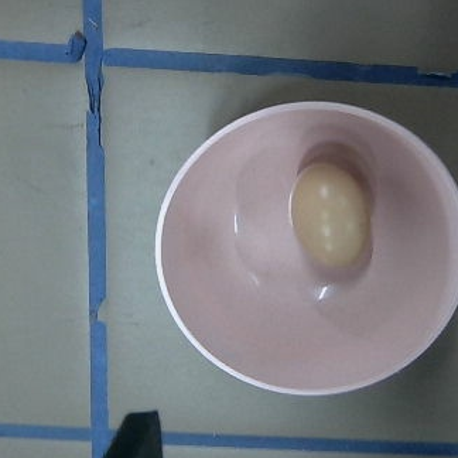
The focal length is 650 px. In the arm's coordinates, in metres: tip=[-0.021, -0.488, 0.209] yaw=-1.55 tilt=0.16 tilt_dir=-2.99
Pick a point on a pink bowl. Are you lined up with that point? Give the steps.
Pink bowl: at (291, 325)
Where the gripper would land: (323, 211)
Error right in the picture: about -0.016 m
Error up in the picture: about -0.071 m
Picture right, in the arm's axes = (cos(yaw), sin(yaw)) = (cos(-1.55), sin(-1.55)) = (0.021, -1.000)
Picture up, in the arm's axes = (-sin(yaw), cos(yaw)) = (1.000, 0.021)
Move = error right * picture right + error up * picture up = -0.016 * (0.021, -1.000) + (-0.071) * (1.000, 0.021) = (-0.071, 0.015) m
Target = tip + move = (-0.021, -0.488) + (-0.071, 0.015) = (-0.092, -0.473) m
Length of the move = sqrt((-0.071)^2 + 0.015^2) = 0.073 m
Lined up (within 0.02 m)? 0.073 >= 0.02, so no
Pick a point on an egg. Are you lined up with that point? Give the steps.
Egg: at (328, 204)
Where the gripper would land: (323, 211)
Error right in the picture: about 0.003 m
Error up in the picture: about 0.004 m
Picture right, in the arm's axes = (cos(yaw), sin(yaw)) = (cos(-1.55), sin(-1.55)) = (0.021, -1.000)
Picture up, in the arm's axes = (-sin(yaw), cos(yaw)) = (1.000, 0.021)
Move = error right * picture right + error up * picture up = 0.003 * (0.021, -1.000) + 0.004 * (1.000, 0.021) = (0.004, -0.003) m
Target = tip + move = (-0.021, -0.488) + (0.004, -0.003) = (-0.017, -0.491) m
Length of the move = sqrt(0.004^2 + (-0.003)^2) = 0.005 m
Lined up (within 0.02 m)? 0.005 < 0.02, so yes
